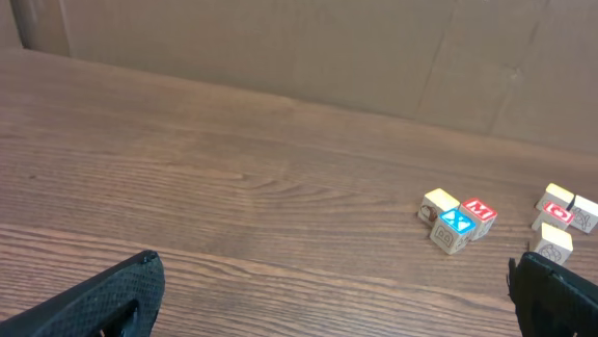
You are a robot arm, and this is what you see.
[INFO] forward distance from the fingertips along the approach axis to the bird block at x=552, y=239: 0.20m
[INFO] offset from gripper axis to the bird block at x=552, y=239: right by 0.23m and down by 0.16m
